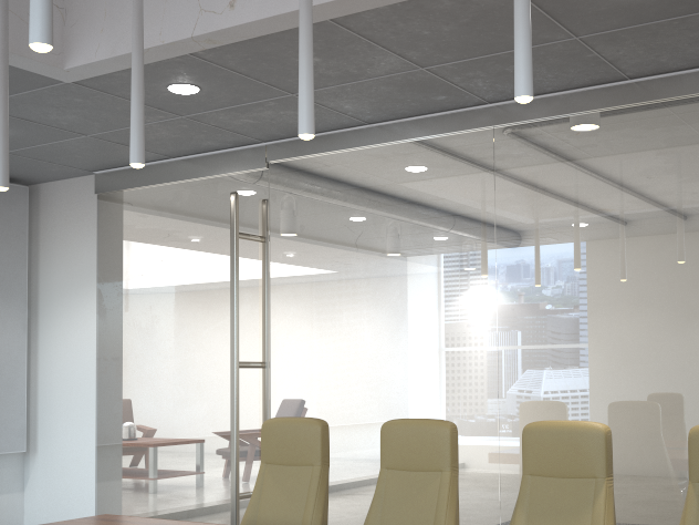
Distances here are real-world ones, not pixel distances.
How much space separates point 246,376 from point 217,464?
781 millimetres

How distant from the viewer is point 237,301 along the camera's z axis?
25.6ft

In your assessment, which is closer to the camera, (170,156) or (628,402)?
(628,402)

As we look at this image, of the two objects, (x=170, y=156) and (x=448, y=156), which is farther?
(x=170, y=156)

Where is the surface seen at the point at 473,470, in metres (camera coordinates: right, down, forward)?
(0.86, 1.43, 6.68)

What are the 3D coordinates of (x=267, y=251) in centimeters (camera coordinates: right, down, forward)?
(-65, -8, 790)

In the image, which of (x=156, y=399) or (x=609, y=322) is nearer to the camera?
(x=609, y=322)

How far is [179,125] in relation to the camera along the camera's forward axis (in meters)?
7.46

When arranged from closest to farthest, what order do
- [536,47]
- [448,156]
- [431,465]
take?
[431,465]
[536,47]
[448,156]

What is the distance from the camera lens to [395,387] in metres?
7.10

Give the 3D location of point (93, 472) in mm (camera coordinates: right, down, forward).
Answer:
(-2292, 1882, 8861)

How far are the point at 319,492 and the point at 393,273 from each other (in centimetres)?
235

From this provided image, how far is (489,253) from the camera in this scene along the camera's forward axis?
6.77 metres

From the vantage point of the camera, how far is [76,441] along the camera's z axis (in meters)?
9.02

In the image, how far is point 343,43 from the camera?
5.64 metres

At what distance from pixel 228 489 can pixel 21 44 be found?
380 cm

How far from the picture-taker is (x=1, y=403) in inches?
355

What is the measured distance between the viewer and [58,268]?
9.36 m

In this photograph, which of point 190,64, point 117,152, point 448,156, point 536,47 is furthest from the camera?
point 117,152

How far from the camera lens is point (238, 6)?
5344mm

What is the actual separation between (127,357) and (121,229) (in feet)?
3.72

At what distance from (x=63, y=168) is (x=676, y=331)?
560cm

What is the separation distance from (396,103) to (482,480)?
2659mm
